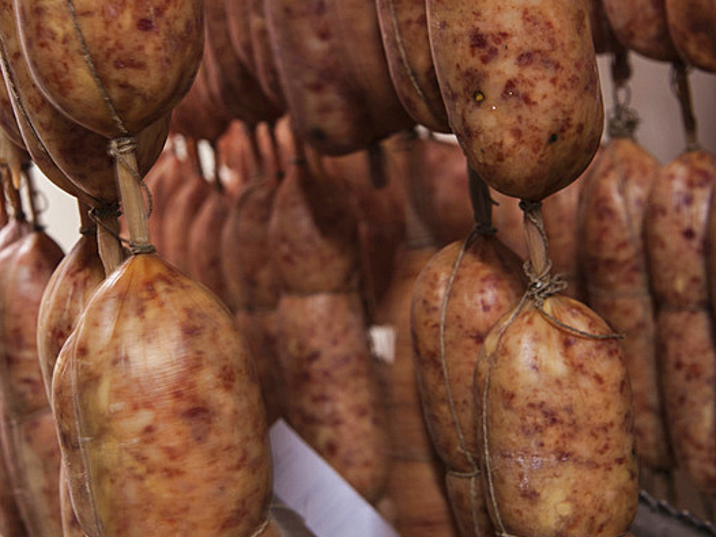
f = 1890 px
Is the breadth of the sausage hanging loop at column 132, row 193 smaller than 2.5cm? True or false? true
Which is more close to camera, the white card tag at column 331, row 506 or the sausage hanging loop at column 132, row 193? the sausage hanging loop
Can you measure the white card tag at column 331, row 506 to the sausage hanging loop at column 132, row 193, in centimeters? approx. 27.9cm
